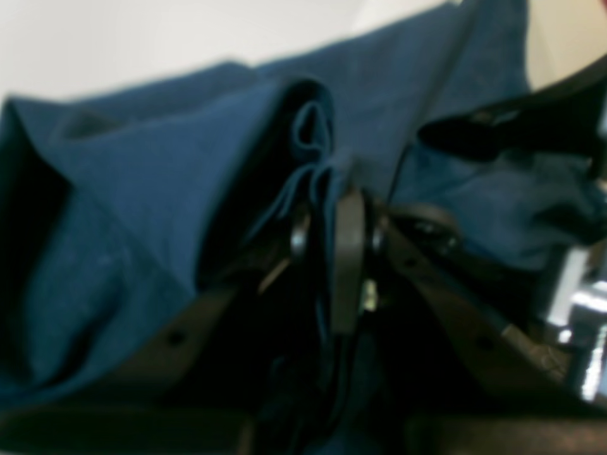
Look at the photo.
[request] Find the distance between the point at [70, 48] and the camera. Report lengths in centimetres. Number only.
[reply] 14.1
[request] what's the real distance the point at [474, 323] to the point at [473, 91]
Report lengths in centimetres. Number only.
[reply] 18.3
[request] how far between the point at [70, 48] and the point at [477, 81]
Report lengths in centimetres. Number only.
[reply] 20.8
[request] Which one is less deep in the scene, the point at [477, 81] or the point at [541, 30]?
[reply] point at [477, 81]
